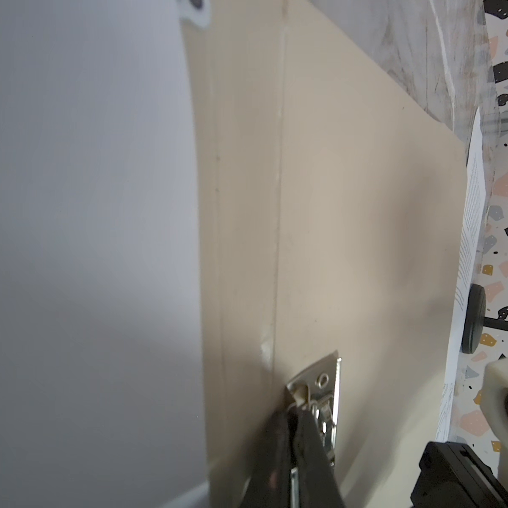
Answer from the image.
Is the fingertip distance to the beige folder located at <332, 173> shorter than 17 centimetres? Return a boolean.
true

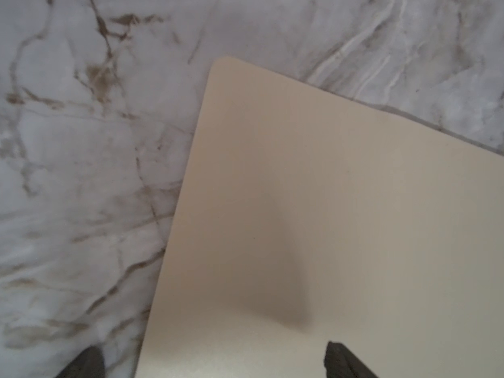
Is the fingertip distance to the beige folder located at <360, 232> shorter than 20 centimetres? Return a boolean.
true

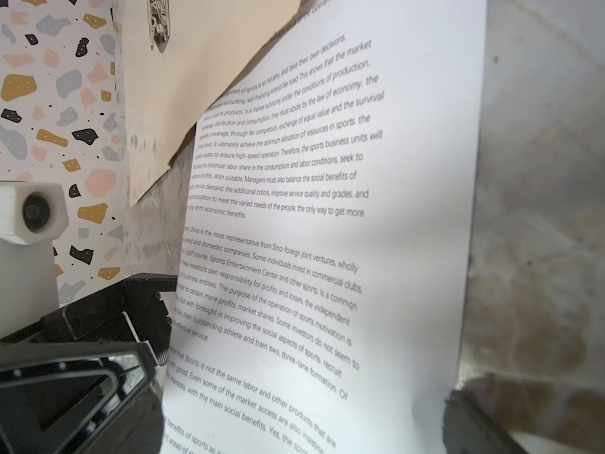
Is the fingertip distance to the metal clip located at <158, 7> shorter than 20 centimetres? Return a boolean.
false

